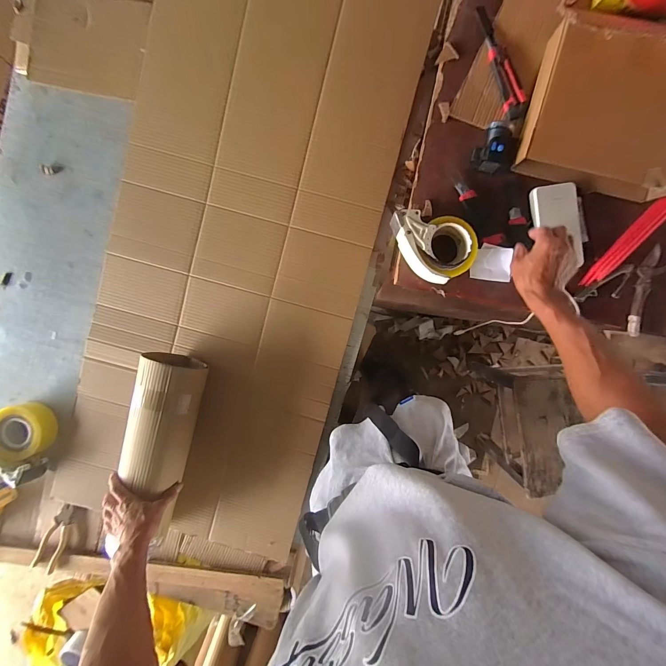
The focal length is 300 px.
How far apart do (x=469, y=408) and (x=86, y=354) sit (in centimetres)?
142.9

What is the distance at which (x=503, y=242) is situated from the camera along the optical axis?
1.983 ft

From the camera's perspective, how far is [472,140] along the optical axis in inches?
24.26

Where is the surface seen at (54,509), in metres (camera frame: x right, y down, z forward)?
(-0.672, 0.425, 0.736)

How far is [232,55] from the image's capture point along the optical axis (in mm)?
664

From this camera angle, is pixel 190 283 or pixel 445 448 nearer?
pixel 445 448

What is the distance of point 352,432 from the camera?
590 mm

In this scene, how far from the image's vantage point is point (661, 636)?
146 millimetres

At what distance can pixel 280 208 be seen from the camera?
27.03 inches

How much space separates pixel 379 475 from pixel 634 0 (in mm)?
915

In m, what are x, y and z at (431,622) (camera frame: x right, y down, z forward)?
(0.063, 0.184, 0.194)

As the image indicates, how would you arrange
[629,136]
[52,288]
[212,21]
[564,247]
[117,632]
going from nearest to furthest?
[117,632] < [564,247] < [629,136] < [212,21] < [52,288]

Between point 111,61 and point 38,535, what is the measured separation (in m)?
1.15

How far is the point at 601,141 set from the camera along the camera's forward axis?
1.966 feet

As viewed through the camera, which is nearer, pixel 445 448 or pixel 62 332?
pixel 445 448

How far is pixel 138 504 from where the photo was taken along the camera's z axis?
589 millimetres

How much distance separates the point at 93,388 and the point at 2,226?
1.409 feet

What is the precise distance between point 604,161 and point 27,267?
127.4cm

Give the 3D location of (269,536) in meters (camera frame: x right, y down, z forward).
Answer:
(-0.150, 0.482, 0.724)

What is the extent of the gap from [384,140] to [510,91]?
251 millimetres

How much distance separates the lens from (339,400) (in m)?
0.72

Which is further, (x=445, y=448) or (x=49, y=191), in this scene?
(x=49, y=191)

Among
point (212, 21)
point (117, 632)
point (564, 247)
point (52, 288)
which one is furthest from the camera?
point (52, 288)
